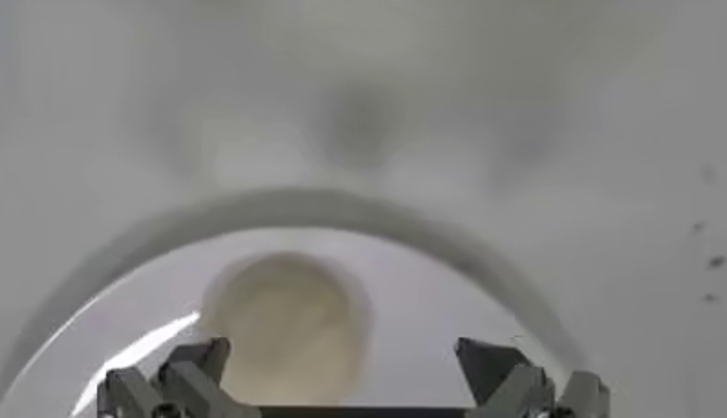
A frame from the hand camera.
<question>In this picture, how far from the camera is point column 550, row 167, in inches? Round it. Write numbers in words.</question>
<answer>Thirteen inches.</answer>
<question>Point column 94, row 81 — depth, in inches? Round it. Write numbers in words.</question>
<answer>Thirteen inches.</answer>
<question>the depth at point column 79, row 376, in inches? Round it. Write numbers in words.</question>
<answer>Eleven inches.</answer>
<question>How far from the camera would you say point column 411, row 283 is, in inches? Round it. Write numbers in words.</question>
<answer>Twelve inches.</answer>
